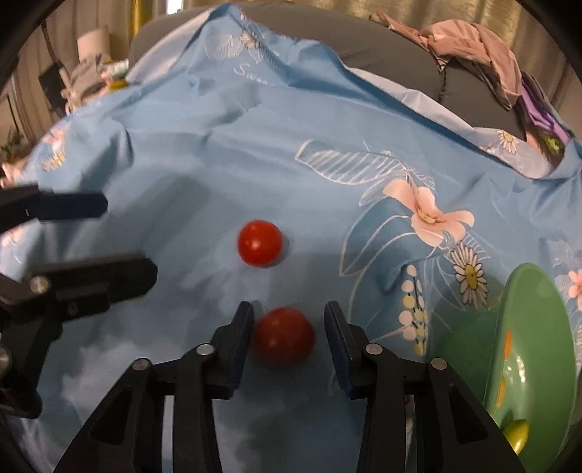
Question: Find the depth of point x=275, y=327. Answer in mm. Roughly is fine. Digits only.
Answer: 102

Question: Find the depth of point x=310, y=348. Answer in mm. Roughly is fine. Digits only.
Answer: 105

Question: Find the depth of point x=164, y=118. Answer in mm. Roughly is fine. Digits only.
Answer: 189

Question: Find the depth of point x=354, y=415. Answer in mm. Roughly is fine. Digits only.
Answer: 97

Question: Find the depth of point x=350, y=309. Answer in mm. Roughly is fine. Digits only.
Answer: 134

